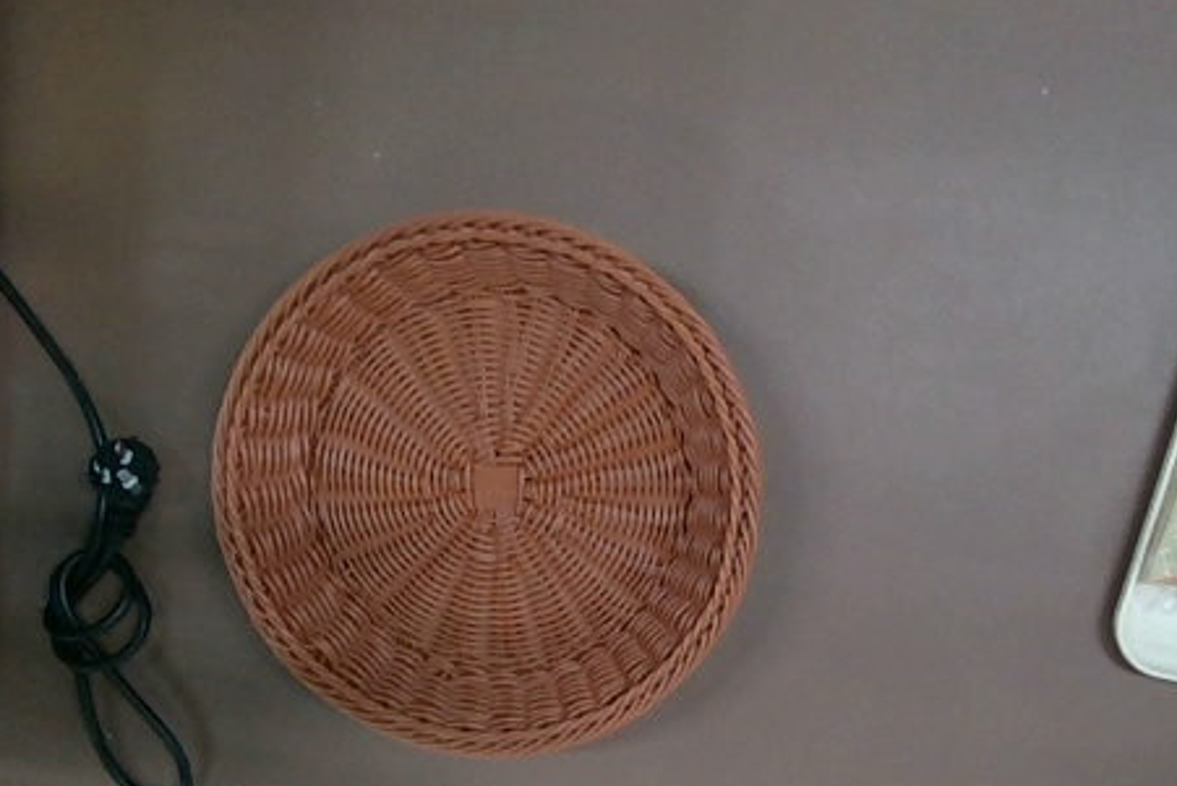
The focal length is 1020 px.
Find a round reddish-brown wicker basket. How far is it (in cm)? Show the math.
Location: (489, 442)
Edges: (215, 485), (758, 485)
Apparent size = 758 - 215 = 543 px
True size ~ 29.5 cm
Distance = focal length * true size / apparent size = 1020 * 29.5 / 543 = 55.4 cm
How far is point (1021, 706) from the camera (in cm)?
61.6
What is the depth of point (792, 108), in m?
0.56
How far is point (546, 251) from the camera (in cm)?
54.0
